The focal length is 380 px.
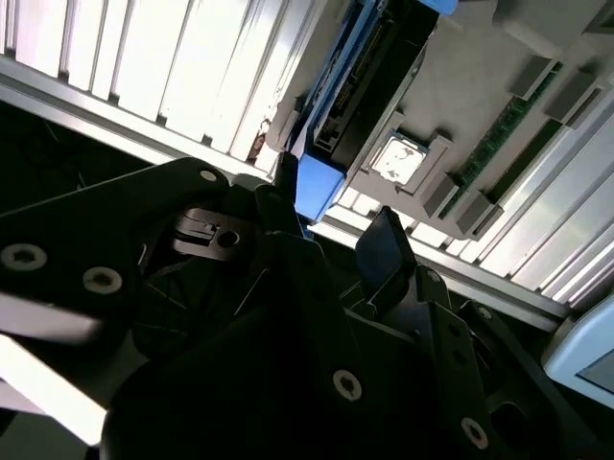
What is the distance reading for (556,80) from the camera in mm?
273

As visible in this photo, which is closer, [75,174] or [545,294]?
[545,294]

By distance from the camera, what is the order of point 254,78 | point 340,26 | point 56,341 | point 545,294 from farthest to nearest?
1. point 545,294
2. point 254,78
3. point 340,26
4. point 56,341

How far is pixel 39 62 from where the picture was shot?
291mm

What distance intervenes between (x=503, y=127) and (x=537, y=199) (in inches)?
3.76

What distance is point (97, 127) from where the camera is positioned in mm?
314

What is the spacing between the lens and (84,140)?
1184 mm

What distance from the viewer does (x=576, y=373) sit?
1.307 ft

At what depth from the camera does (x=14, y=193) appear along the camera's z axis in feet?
4.178

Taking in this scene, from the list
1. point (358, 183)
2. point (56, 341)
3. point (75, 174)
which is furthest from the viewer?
point (75, 174)

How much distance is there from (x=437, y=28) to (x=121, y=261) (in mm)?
275

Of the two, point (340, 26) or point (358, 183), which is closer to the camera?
point (340, 26)

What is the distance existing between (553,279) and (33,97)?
503 millimetres

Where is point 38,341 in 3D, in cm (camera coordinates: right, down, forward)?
(-4.4, 1.9, 6.2)

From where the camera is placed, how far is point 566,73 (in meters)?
0.270

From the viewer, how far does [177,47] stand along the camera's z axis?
0.283 m

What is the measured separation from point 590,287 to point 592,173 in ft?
0.427

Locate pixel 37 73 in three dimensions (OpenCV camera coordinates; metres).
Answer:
(-0.210, -0.121, 0.294)

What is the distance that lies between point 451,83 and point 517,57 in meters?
0.049

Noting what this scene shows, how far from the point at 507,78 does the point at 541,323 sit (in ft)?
0.898

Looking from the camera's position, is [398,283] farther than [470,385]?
Yes

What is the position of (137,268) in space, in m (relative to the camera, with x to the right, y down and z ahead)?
(-0.031, 0.008, 0.070)

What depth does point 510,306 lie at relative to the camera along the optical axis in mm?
399
